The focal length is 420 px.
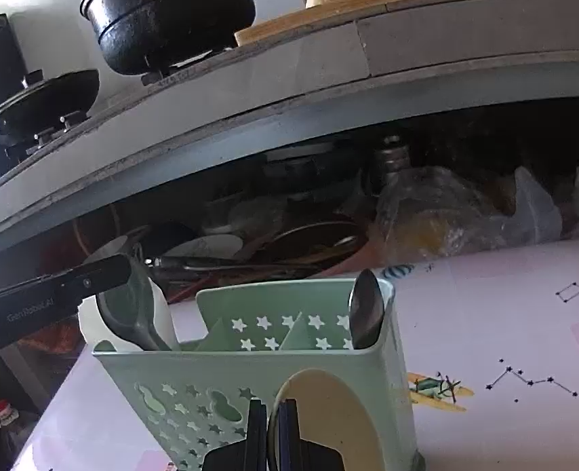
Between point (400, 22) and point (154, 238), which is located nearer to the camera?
point (400, 22)

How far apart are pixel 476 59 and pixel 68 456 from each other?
55.7cm

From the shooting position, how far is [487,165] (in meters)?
0.736

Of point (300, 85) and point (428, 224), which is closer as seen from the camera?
point (300, 85)

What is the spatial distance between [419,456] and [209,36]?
62.0 centimetres

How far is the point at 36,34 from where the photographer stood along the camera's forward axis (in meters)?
1.060

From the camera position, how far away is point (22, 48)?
1.089m

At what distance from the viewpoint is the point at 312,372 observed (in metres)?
0.130

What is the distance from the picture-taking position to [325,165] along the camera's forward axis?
86.0 centimetres

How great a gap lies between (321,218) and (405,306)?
0.414 meters

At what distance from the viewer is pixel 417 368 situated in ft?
1.090

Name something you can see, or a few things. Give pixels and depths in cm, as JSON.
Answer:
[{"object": "green basket", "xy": [200, 403], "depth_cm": 21.7}]

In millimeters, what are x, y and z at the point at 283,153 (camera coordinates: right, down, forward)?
(-13, -171, 858)

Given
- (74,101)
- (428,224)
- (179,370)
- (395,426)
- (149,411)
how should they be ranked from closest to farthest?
1. (395,426)
2. (179,370)
3. (149,411)
4. (428,224)
5. (74,101)

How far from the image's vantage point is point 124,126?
457 mm

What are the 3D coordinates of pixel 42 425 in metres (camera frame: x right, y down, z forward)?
(-0.308, 0.221, 0.408)

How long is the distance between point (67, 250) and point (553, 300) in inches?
44.42

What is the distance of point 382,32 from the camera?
34.4 cm
